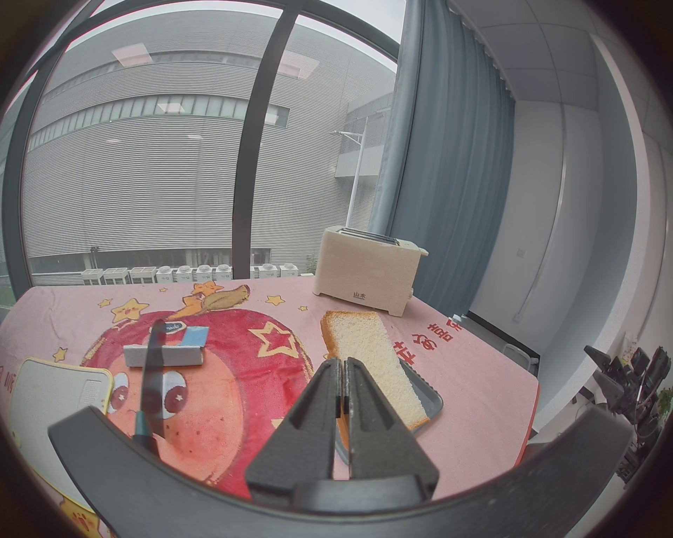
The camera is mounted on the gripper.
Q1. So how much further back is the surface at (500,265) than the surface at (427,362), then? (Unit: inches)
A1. About 51.2 inches.

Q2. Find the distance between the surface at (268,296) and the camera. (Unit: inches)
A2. About 16.3 inches.

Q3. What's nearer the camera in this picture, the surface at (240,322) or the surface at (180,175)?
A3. The surface at (240,322).

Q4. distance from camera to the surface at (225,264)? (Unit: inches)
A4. About 27.4 inches.

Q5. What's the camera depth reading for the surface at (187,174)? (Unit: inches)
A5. About 19.9 inches.

